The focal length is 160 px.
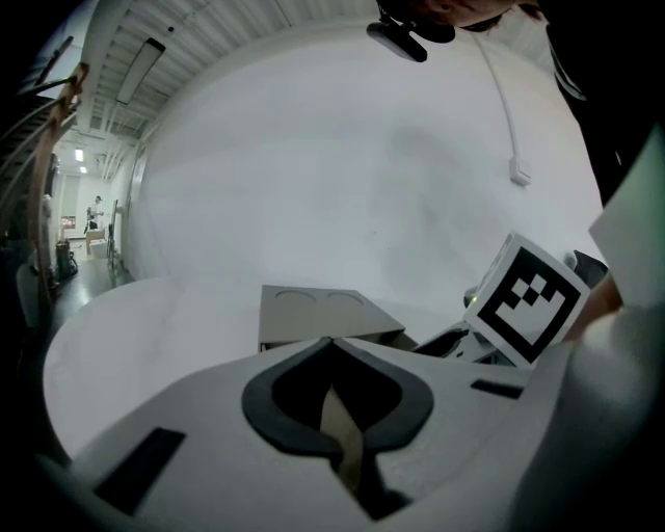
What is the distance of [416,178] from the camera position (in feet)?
1.483

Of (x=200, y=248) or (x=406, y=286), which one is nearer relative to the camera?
(x=406, y=286)

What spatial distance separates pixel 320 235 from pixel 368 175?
0.271m

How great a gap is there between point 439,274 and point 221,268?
3.069 feet

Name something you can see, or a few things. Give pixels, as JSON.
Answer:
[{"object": "white cord", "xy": [512, 131]}, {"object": "box", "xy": [321, 306]}]

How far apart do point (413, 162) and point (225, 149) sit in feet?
2.967

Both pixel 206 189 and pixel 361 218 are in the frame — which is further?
pixel 206 189

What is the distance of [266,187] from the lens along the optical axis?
589mm

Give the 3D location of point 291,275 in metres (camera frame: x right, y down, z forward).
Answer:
(-0.149, 0.046, 0.595)

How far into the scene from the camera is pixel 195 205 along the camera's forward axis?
0.719 metres

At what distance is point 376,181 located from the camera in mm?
486

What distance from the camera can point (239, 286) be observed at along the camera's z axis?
46.8 centimetres

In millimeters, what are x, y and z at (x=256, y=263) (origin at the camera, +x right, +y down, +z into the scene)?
(-315, -3, 633)

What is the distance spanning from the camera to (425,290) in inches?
18.79

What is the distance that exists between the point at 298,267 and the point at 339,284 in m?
0.166

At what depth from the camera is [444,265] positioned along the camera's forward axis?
1.495 ft

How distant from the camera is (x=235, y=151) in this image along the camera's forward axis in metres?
0.618
